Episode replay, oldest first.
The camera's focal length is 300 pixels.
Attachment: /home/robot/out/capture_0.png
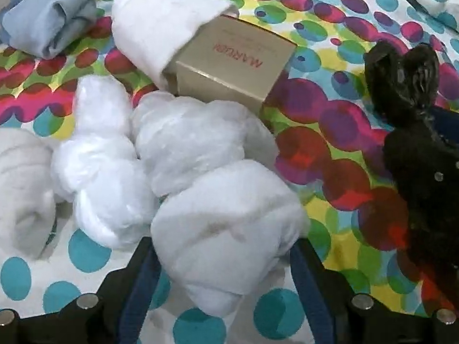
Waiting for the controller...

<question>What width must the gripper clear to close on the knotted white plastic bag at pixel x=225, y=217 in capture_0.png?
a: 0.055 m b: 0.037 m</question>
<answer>a</answer>
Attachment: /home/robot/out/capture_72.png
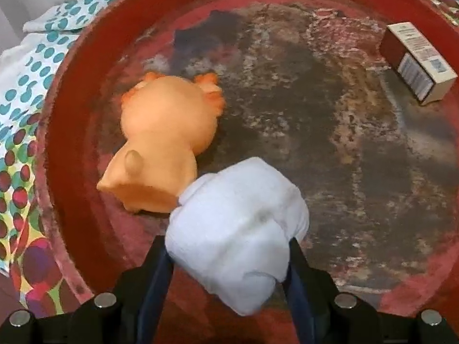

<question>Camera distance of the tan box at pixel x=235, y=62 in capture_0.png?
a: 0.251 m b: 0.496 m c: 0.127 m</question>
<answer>c</answer>
